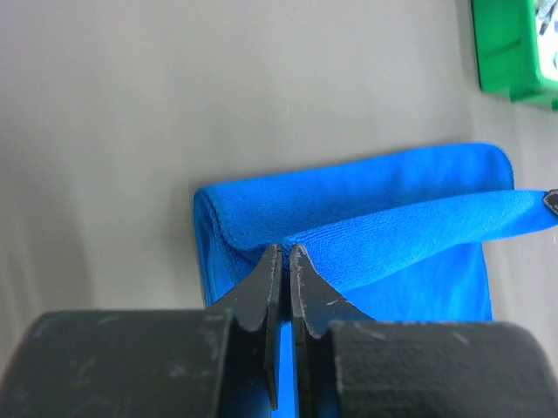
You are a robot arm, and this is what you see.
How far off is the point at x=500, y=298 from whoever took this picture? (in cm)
38.3 cm.
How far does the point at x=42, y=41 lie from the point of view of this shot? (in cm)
16.4 cm.
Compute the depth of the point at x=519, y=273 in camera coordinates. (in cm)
41.2 cm.
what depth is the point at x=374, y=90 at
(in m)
0.291 m.
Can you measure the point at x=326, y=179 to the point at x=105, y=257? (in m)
0.145 m.
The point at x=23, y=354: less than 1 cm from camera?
No.
